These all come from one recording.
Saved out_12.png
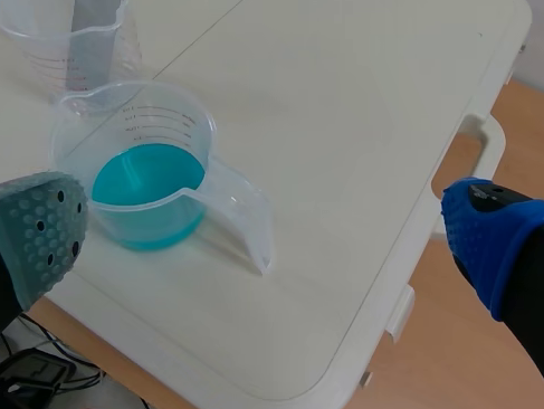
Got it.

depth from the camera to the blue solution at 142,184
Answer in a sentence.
From where the picture was taken, the blue solution at 142,184 is about 0.323 metres away.
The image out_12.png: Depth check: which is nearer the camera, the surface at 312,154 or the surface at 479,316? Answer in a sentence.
For the surface at 312,154 versus the surface at 479,316, closer to the camera is the surface at 312,154.
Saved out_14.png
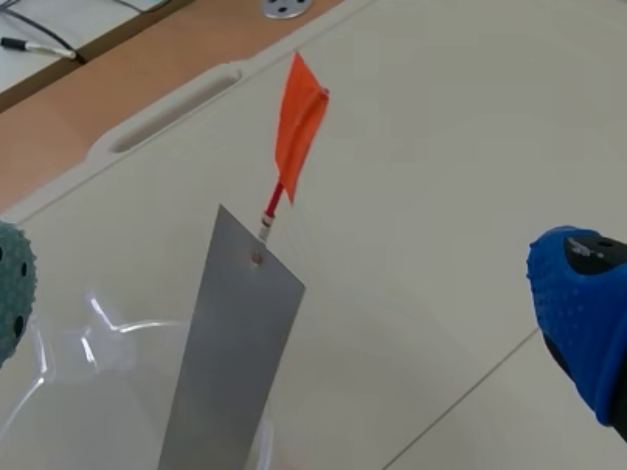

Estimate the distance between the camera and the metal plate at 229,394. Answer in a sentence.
The distance between the lens and the metal plate at 229,394 is 0.186 metres.
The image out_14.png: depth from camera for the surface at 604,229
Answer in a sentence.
The image puts the surface at 604,229 at a depth of 0.295 metres.
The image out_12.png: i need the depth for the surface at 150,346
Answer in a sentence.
The camera is separated from the surface at 150,346 by 0.289 metres.
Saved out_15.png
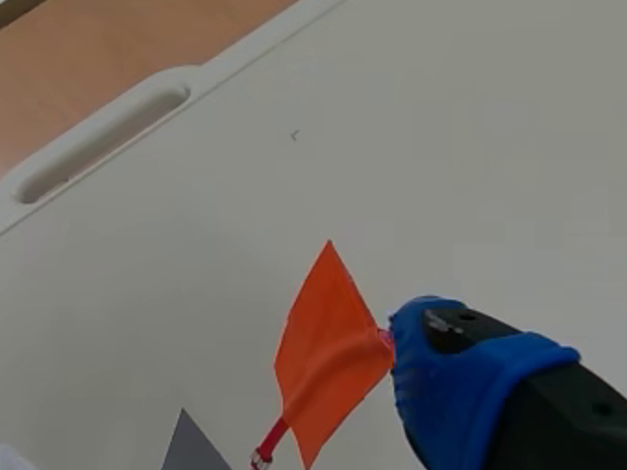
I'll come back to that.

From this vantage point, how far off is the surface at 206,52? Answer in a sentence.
The surface at 206,52 appears at a camera distance of 0.711 metres.
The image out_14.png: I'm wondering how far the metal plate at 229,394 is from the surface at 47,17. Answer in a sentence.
The distance of the surface at 47,17 from the metal plate at 229,394 is about 0.899 metres.
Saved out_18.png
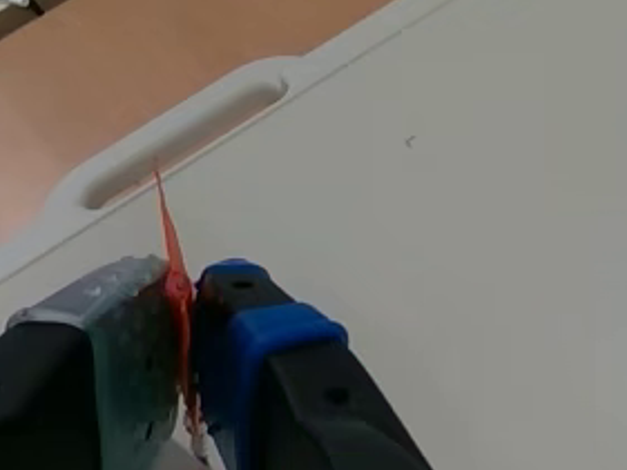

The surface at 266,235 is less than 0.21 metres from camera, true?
No.
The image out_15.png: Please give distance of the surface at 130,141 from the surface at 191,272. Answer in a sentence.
The actual distance between the surface at 130,141 and the surface at 191,272 is close to 0.084 metres.
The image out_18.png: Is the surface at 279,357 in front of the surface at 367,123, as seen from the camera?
Yes.
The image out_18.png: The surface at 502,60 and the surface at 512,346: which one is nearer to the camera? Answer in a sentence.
In the depth comparison of the surface at 502,60 and the surface at 512,346, the closer one is the surface at 512,346.
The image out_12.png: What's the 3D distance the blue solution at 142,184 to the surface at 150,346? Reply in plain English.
Straight-line distance, the blue solution at 142,184 to the surface at 150,346: 0.112 metres.
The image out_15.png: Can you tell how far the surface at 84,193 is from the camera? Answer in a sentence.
By my estimate, the surface at 84,193 is 0.338 metres from the camera.
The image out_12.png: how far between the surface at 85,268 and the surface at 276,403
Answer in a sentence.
The direct distance between the surface at 85,268 and the surface at 276,403 works out to 0.156 metres.
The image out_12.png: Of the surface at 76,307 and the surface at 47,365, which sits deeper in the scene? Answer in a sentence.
Between the surface at 76,307 and the surface at 47,365, the one lying at greater depth is the surface at 47,365.
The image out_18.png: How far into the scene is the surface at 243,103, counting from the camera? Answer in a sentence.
The scene depth at the surface at 243,103 is 0.390 metres.
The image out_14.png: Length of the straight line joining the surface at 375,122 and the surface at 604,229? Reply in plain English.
Straight-line distance, the surface at 375,122 to the surface at 604,229: 0.145 metres.
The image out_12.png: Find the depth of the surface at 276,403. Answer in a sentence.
The surface at 276,403 has a depth from the camera of 0.276 metres.
